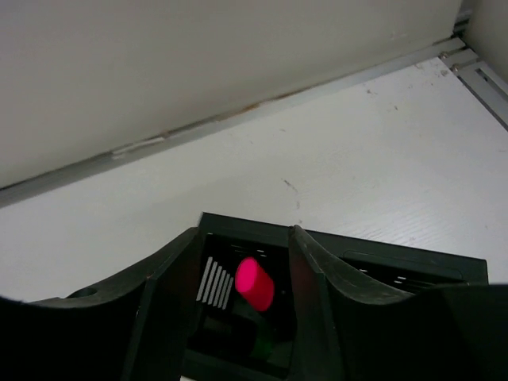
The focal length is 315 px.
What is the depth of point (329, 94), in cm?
44.2
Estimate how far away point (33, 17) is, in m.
0.315
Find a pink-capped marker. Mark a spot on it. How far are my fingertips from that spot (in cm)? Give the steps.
Where the fingertips would meet: at (244, 233), depth ~ 14.9 cm
Pink-capped marker: at (254, 283), depth ~ 20.3 cm
Forward = object depth - fingertip depth = 20.3 - 14.9 = 5.4 cm
Right of the fingertips ~ 0.4 cm
Down from the fingertips ~ 3.9 cm
Distance = sqrt(forward**2 + right**2 + down**2) = sqrt(5.4**2 + 0.4**2 + 3.9**2) = 6.7 cm
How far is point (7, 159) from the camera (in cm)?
44.1
